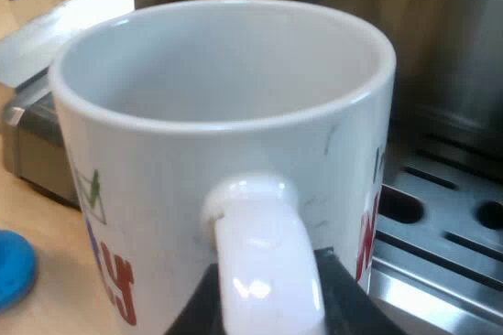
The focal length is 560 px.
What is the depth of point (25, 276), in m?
0.301
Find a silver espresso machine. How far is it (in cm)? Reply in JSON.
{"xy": [460, 6], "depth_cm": 27.4}
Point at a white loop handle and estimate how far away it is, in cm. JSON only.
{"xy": [273, 310], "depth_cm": 8.7}
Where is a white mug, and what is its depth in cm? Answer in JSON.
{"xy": [210, 157], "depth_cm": 10.5}
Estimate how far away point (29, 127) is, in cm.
31.8
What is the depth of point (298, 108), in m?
0.171
